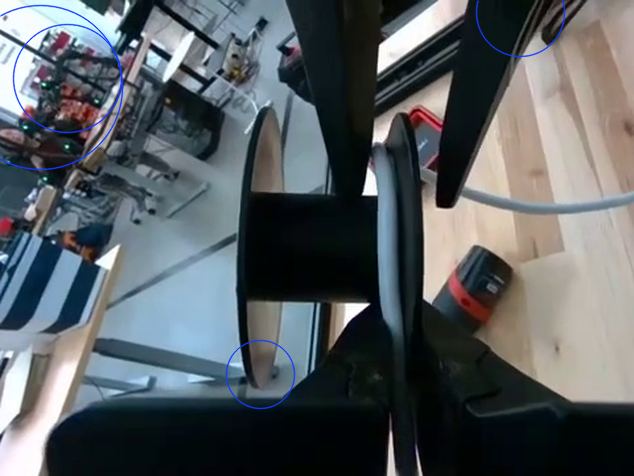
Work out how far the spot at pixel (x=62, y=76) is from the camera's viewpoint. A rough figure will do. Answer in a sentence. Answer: Along the camera's viewing axis, the spot at pixel (x=62, y=76) is 166 inches out.
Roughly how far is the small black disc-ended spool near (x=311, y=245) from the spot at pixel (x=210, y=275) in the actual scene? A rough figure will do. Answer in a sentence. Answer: The small black disc-ended spool near (x=311, y=245) and the spot at pixel (x=210, y=275) are 121 inches apart.
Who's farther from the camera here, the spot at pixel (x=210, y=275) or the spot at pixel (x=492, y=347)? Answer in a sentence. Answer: As for the spot at pixel (x=210, y=275) and the spot at pixel (x=492, y=347), the farther away is the spot at pixel (x=210, y=275).
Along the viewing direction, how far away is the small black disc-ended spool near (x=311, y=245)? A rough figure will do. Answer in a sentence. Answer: The small black disc-ended spool near (x=311, y=245) is at a depth of 4 inches.
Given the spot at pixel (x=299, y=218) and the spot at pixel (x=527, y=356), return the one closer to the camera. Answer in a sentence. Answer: Of the spot at pixel (x=299, y=218) and the spot at pixel (x=527, y=356), the lower depth value goes to the spot at pixel (x=299, y=218).
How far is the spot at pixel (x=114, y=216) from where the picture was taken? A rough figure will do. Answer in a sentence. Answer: Seen from the camera, the spot at pixel (x=114, y=216) lies at a depth of 200 inches.
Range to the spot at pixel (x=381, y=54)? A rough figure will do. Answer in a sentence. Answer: The picture puts the spot at pixel (x=381, y=54) at a depth of 30 inches.
